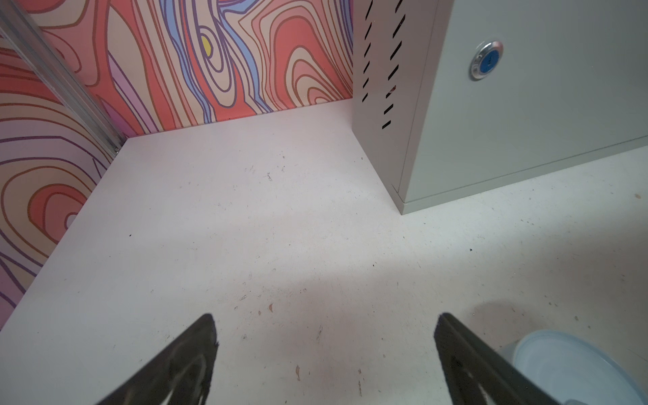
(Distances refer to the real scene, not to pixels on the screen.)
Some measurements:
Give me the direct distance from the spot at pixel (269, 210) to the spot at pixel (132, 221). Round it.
Roughly 8 inches
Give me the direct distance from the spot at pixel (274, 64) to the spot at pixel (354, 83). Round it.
Roughly 9 inches
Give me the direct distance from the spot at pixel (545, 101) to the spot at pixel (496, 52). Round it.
Roughly 4 inches
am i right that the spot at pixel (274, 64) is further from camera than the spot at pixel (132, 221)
Yes
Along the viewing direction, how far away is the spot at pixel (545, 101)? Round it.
Roughly 9 inches
